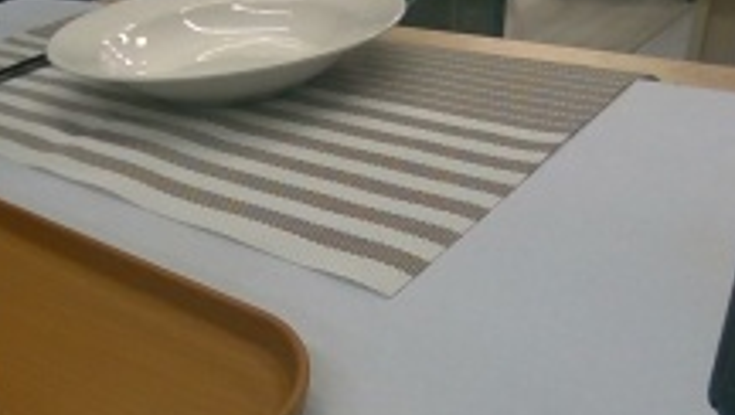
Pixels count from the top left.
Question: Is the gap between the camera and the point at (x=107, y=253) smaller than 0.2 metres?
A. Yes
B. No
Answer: B. No

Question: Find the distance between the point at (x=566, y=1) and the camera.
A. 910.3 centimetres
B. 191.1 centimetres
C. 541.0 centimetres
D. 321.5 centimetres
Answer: D. 321.5 centimetres

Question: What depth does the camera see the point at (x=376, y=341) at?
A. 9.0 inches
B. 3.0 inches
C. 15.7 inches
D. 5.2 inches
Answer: A. 9.0 inches

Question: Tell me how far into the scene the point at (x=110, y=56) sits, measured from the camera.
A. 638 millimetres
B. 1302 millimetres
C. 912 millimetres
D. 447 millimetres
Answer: D. 447 millimetres

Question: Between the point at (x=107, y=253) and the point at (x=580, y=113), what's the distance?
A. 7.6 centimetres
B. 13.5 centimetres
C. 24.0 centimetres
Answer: C. 24.0 centimetres

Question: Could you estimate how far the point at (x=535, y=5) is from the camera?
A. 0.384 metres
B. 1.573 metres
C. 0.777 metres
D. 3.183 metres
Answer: D. 3.183 metres

